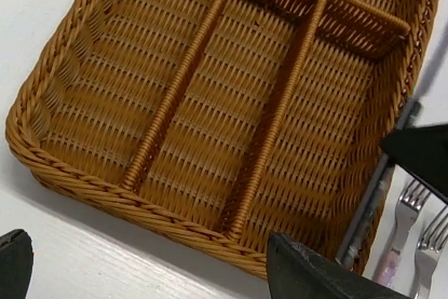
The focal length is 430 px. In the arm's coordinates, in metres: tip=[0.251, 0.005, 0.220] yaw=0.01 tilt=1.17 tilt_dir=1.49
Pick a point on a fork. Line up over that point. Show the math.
Fork: pixel (435, 236)
Going straight down, the gripper lands at: (107, 283)
Gap right in the image ~ 0.312 m
Gap up in the image ~ 0.046 m
Image right, in the arm's axes = (cos(yaw), sin(yaw)) = (cos(0.01), sin(0.01)) = (1.000, 0.010)
Image up, in the arm's axes = (-sin(yaw), cos(yaw)) = (-0.010, 1.000)
Move = gap right * image right + gap up * image up = 0.312 * (1.000, 0.010) + 0.046 * (-0.010, 1.000) = (0.312, 0.049) m
Target = tip + move = (0.251, 0.005) + (0.312, 0.049) = (0.563, 0.054) m
Distance to move = sqrt(0.312**2 + 0.049**2) = 0.316 m
Already lined up (within 0.02 m)? 0.316 >= 0.02, so no
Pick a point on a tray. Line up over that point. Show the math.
Tray: pixel (212, 96)
Going straight down, the gripper lands at: (107, 283)
Gap right in the image ~ 0.090 m
Gap up in the image ~ 0.171 m
Image right, in the arm's axes = (cos(yaw), sin(yaw)) = (cos(0.01), sin(0.01)) = (1.000, 0.010)
Image up, in the arm's axes = (-sin(yaw), cos(yaw)) = (-0.010, 1.000)
Move = gap right * image right + gap up * image up = 0.090 * (1.000, 0.010) + 0.171 * (-0.010, 1.000) = (0.088, 0.172) m
Target = tip + move = (0.251, 0.005) + (0.088, 0.172) = (0.339, 0.177) m
Distance to move = sqrt(0.088**2 + 0.172**2) = 0.193 m
Already lined up (within 0.02 m)? 0.193 >= 0.02, so no
